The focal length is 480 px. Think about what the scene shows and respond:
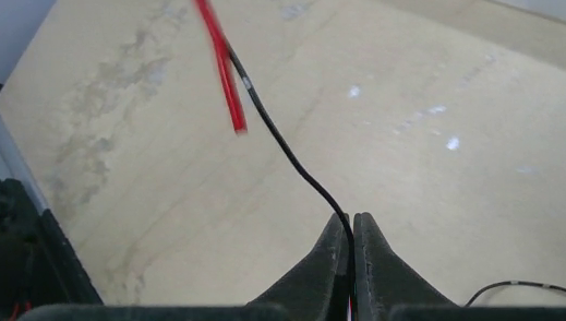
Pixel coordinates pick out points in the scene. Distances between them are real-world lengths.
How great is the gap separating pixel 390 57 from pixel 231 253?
0.153 m

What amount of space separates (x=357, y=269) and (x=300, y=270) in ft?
0.038

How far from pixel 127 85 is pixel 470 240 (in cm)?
32.1

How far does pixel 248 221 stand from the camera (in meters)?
0.299

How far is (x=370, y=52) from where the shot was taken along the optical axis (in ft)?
0.912

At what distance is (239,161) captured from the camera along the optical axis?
12.54 inches

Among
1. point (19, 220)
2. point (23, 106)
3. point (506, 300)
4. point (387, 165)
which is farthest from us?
point (23, 106)

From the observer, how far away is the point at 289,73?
1.028 feet

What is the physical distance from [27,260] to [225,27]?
0.782ft

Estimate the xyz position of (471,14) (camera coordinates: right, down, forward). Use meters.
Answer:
(0.101, -0.078, 0.243)

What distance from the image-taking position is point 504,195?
0.207 meters

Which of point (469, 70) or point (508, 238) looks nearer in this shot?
point (508, 238)

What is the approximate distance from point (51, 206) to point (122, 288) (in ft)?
0.436

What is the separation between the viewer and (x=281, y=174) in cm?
29.3

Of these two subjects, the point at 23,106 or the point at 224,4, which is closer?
the point at 224,4

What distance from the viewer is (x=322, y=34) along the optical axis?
1.002ft

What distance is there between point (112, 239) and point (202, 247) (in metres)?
0.097

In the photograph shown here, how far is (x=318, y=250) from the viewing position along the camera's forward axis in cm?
11.0

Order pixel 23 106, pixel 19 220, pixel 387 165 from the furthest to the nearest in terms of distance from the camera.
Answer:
pixel 23 106, pixel 19 220, pixel 387 165

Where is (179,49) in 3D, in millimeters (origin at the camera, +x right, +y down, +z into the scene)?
(-80, -87, 394)

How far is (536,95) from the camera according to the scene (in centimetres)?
21.1

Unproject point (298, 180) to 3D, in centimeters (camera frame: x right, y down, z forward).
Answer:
(1.0, 1.2, 28.4)

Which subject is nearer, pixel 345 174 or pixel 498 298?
pixel 498 298
